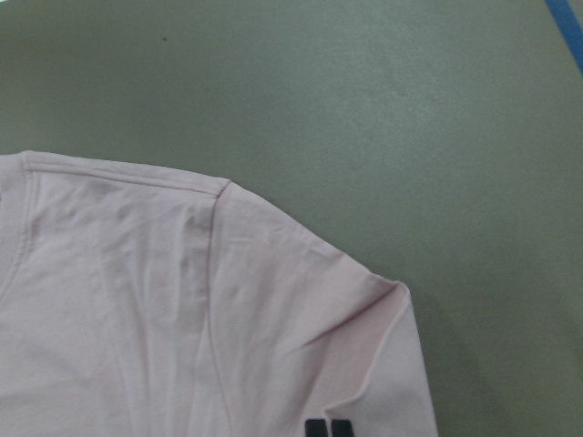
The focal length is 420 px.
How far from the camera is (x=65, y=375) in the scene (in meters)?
0.229

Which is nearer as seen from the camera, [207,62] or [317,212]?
[317,212]

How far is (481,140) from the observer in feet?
0.708

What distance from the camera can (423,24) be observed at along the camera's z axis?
23.5 cm

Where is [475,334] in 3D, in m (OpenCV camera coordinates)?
(0.086, 0.055, 0.198)

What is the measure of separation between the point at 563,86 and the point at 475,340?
0.136 meters

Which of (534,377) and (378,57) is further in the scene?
(378,57)

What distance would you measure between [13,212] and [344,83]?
21.4cm

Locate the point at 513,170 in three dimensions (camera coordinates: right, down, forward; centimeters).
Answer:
(11.0, -2.3, 21.0)

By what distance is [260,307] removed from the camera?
8.54 inches

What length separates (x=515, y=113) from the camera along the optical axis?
8.48 inches

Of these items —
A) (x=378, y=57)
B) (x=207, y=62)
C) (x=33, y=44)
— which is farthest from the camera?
(x=33, y=44)

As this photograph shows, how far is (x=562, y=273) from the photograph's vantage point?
0.643ft

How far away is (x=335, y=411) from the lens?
0.174 meters

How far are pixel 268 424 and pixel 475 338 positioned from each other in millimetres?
107

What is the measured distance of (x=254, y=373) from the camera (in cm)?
20.9

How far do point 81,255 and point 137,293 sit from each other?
0.142 ft

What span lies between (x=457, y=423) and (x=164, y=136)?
21.7cm

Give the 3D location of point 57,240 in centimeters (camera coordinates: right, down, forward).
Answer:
(-13.9, 1.4, 24.8)

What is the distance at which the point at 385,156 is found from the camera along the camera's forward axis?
22.4cm

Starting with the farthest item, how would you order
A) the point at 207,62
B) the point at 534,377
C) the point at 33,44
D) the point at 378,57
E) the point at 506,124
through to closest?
the point at 33,44 → the point at 207,62 → the point at 378,57 → the point at 506,124 → the point at 534,377

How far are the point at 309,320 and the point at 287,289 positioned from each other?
0.019 metres
